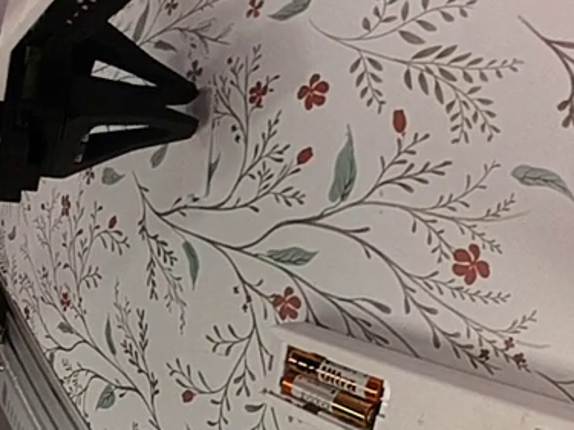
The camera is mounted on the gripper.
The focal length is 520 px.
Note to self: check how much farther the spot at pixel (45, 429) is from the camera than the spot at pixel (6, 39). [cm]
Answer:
Approximately 22.8 cm.
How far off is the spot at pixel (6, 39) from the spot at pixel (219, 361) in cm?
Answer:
Approximately 18.3 cm.
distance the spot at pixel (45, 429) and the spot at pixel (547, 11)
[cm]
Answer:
Approximately 47.1 cm.
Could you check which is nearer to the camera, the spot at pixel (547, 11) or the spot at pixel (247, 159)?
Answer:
The spot at pixel (547, 11).
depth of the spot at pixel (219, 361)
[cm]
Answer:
Approximately 25.9 cm.
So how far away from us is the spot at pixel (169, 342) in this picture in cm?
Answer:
Approximately 28.9 cm.
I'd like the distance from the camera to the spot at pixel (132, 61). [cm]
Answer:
Approximately 24.9 cm.
